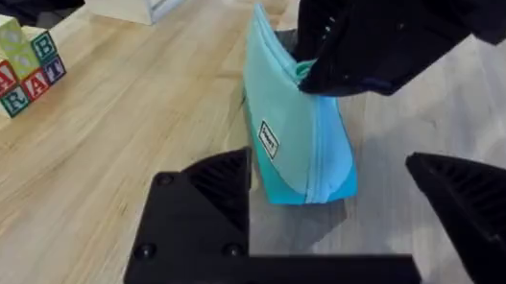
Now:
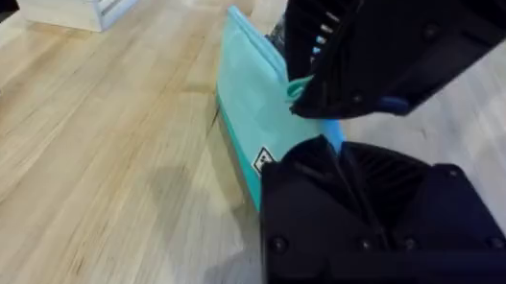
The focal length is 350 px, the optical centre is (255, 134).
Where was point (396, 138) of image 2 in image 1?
[406, 128]
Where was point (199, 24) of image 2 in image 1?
[236, 20]
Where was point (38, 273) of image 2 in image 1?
[93, 211]
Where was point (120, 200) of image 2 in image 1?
[158, 162]
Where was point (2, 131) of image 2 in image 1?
[68, 104]
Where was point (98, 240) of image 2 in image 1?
[139, 191]
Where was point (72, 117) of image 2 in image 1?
[123, 95]
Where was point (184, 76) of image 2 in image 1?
[219, 65]
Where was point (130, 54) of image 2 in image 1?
[174, 44]
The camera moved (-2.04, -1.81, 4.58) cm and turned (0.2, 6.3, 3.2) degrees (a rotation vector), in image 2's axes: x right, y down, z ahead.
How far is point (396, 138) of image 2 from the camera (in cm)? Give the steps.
Match in image 1: (406, 128)
Lens distortion: small
Corrected for the turn = (406, 128) rotated by (-0.2, -6.3, -3.2) degrees = (362, 122)
Disparity in x = 362 - 396 = -34 px
Pixels from centre = 362 - 255 = 107 px
Depth = (focal length * move right - pixels from centre * move ahead) / disparity = (350 * (-2.04) - 107 * 4.58) / (-34) = (-714 - 490.06) / (-34) = -1204.06 / (-34) = 35.4 cm
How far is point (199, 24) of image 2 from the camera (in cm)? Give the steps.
Match in image 1: (236, 20)
Lens distortion: small
Corrected for the turn = (236, 20) rotated by (-0.2, -6.3, -3.2) degrees = (191, 22)
Disparity in x = 191 - 199 = -8 px, too small to triangulate
Estimated depth ~ 52.7 cm
